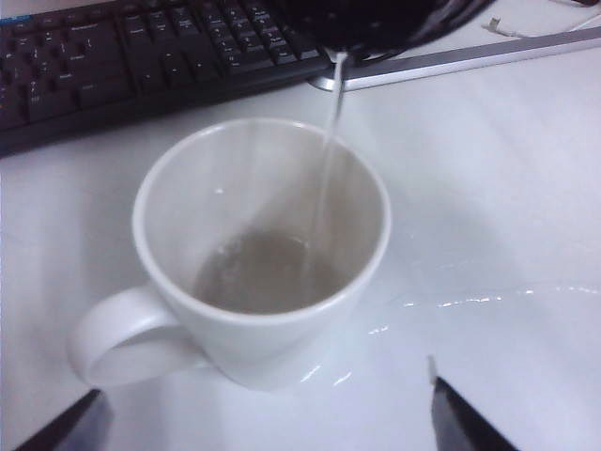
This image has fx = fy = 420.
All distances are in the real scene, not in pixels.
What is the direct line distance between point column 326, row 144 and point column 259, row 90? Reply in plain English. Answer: From point column 326, row 144 to point column 259, row 90 it is 201 millimeters.
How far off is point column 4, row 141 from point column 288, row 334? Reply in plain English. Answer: Straight-line distance, point column 288, row 334 to point column 4, row 141: 264 millimeters.
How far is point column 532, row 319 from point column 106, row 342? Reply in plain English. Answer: Straight-line distance, point column 532, row 319 to point column 106, row 342: 236 millimeters.
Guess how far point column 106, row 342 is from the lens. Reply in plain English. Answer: In camera coordinates, point column 106, row 342 has a depth of 141 millimeters.
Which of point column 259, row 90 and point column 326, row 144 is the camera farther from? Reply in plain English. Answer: Between point column 326, row 144 and point column 259, row 90, the one that lies farther from the camera is point column 259, row 90.
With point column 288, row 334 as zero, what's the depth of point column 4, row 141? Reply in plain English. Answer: Relative to the camera, point column 4, row 141 is deeper than point column 288, row 334 by 152 millimeters.
